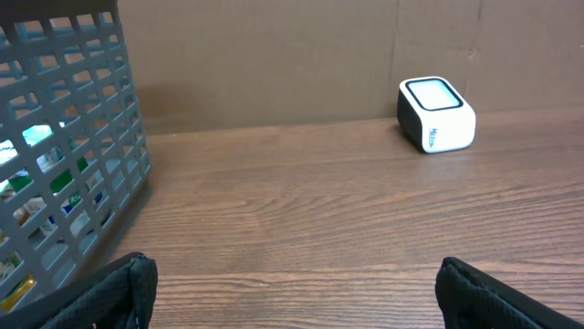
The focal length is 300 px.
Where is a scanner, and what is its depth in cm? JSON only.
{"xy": [437, 115], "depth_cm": 45.3}
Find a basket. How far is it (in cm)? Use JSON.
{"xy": [65, 145], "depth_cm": 24.7}
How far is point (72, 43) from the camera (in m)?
0.261
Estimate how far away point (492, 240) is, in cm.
31.0
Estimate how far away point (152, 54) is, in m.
0.581
